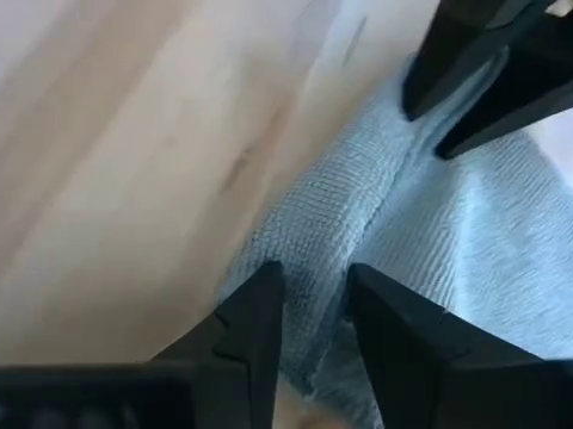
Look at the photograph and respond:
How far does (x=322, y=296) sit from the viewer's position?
109 mm

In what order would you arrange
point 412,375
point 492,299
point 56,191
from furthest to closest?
point 492,299
point 56,191
point 412,375

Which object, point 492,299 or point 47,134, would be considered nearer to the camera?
point 47,134

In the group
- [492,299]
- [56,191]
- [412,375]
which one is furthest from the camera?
[492,299]

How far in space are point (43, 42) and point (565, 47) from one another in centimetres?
18.5

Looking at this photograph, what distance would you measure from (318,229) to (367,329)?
3.4 centimetres

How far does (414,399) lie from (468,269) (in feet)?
0.29

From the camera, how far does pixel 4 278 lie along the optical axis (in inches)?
3.33

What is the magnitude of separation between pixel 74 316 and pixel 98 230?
21 millimetres

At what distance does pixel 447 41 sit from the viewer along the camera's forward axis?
0.14m

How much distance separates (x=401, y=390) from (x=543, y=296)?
12.1 cm

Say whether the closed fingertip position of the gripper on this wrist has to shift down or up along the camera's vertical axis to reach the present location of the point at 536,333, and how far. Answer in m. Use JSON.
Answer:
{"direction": "down", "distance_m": 0.028}

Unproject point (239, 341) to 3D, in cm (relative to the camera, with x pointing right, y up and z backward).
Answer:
(-0.8, -2.1, -6.3)

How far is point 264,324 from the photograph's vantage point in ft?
0.23

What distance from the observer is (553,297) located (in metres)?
0.16

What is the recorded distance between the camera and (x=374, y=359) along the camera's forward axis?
0.293 ft

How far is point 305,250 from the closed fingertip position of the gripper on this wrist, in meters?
0.01

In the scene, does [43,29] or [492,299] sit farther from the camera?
[492,299]

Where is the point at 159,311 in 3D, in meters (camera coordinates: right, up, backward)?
(-0.031, -0.024, -0.095)

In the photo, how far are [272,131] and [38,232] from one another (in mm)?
73

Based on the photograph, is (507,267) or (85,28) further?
(507,267)

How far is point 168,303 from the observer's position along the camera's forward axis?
9.7 cm

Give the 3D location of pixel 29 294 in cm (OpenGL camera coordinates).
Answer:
(-5.7, -1.8, -8.6)

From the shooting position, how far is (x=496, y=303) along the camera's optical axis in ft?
0.48

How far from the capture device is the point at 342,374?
0.11 meters

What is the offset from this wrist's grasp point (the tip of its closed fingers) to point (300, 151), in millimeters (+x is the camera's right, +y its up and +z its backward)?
(-6, 40, -22)

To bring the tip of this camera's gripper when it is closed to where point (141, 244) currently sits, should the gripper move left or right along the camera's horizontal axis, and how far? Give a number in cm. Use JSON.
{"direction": "left", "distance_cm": 4.7}
